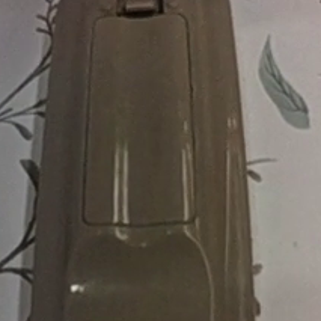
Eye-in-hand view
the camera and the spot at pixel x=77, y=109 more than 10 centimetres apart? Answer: Yes
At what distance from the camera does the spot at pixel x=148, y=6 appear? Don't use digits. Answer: Thirteen centimetres
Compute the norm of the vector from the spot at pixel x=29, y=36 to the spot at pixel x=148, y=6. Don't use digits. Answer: Five centimetres
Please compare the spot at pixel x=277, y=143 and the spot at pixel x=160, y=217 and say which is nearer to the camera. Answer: The spot at pixel x=160, y=217
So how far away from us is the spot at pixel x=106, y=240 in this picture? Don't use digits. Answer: Ten centimetres
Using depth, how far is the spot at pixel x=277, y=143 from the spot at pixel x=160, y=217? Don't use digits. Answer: Five centimetres
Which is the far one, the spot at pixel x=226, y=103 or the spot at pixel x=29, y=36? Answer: The spot at pixel x=29, y=36
